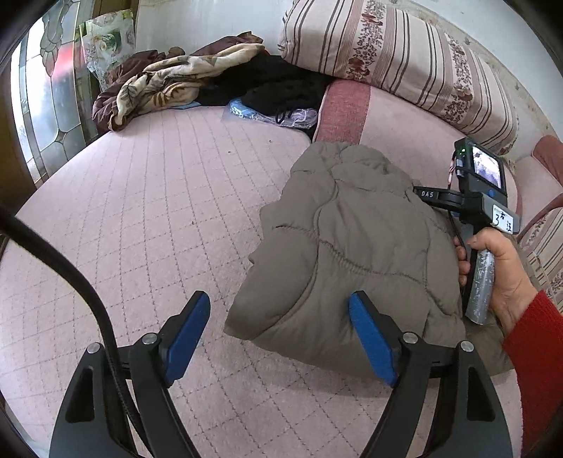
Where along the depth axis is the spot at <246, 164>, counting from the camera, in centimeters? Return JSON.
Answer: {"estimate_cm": 36.7}
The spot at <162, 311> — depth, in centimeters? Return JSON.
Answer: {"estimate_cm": 17.8}
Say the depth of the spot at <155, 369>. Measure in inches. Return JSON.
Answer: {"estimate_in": 2.1}
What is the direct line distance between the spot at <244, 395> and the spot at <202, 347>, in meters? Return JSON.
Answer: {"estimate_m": 0.057}
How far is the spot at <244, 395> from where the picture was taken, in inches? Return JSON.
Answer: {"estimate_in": 5.8}
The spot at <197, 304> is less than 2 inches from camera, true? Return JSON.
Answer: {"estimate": false}
